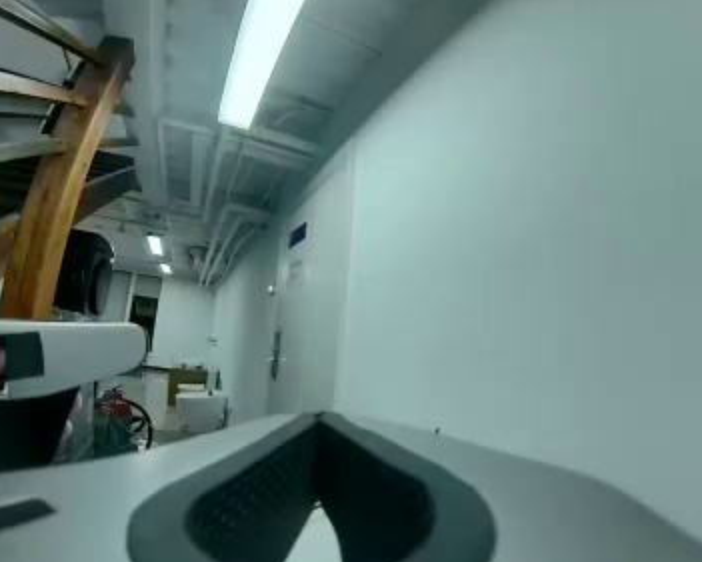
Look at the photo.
Query: How far does the spot at <153, 309> lie from the point of view of this shot, in inches?
Result: 104.2
Query: How far does the spot at <409, 141> lie from the point of view of this shot, in inches?
Result: 38.0
Query: How far does the spot at <387, 231> lie from the point of view of this shot, in inches?
Result: 39.5
Query: How far does the spot at <199, 303> lie from the point of view of this shot, in inches?
Result: 113.9
Query: How far does the spot at <353, 233> lie from the point of view of this shot, in inches?
Result: 46.4
Query: How far does the spot at <139, 99> lie from the point of view of this shot, in inches?
Result: 45.3
Query: Estimate how far from the lens the spot at <349, 85> is. Answer in inches.
Result: 54.4
